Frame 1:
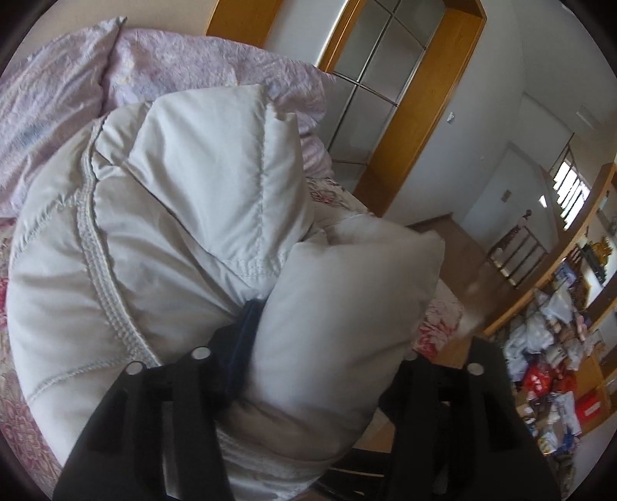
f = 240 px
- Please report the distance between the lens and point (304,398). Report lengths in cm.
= 6.6
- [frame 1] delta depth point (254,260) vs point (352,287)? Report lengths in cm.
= 3.1
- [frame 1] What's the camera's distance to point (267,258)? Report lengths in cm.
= 10.9
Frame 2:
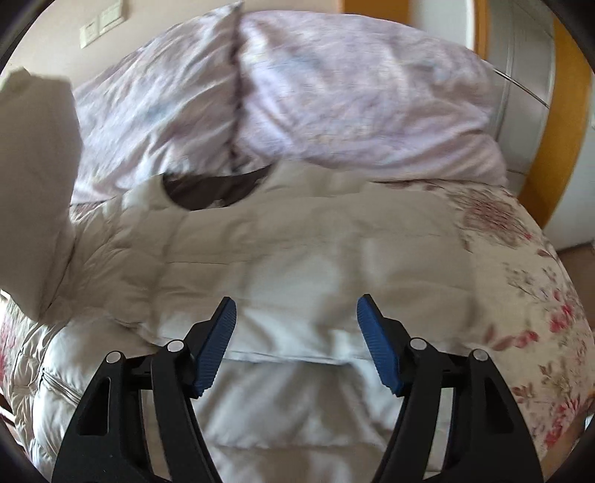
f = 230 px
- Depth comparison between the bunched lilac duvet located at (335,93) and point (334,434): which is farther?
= bunched lilac duvet located at (335,93)
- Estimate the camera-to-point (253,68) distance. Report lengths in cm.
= 29.8
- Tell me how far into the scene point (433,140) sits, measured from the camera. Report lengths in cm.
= 30.9
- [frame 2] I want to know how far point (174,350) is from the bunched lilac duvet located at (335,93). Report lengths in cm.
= 36.4
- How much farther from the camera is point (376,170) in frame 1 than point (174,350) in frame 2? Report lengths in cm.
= 148.1
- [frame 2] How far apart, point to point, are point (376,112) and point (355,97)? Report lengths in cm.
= 3.9
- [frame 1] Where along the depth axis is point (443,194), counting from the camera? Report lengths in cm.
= 220.4
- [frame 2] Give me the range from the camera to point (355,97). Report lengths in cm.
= 29.3
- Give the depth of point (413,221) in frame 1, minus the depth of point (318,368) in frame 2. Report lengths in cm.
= 206.4
